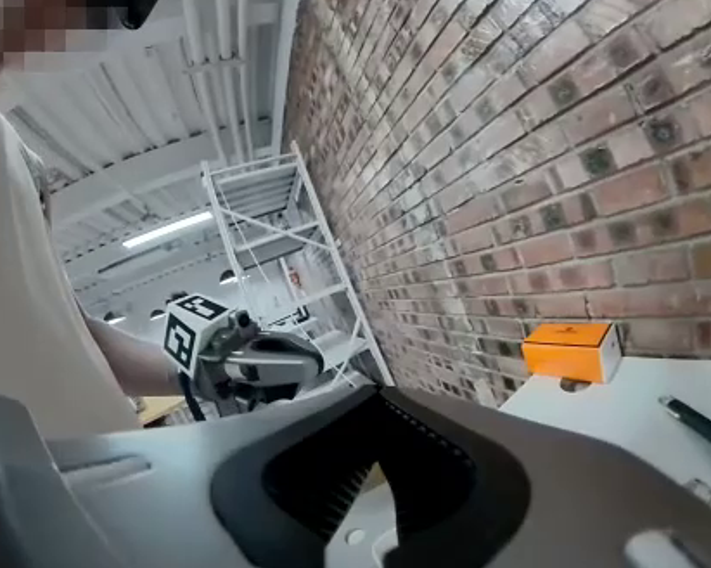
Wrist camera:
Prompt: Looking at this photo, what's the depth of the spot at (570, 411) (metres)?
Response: Approximately 0.317 metres

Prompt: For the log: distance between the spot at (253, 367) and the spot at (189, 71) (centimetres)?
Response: Approximately 206.9 centimetres

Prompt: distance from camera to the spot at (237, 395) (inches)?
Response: Approximately 12.2 inches

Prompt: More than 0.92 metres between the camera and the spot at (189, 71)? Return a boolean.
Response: True

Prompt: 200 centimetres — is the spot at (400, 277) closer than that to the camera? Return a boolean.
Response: True

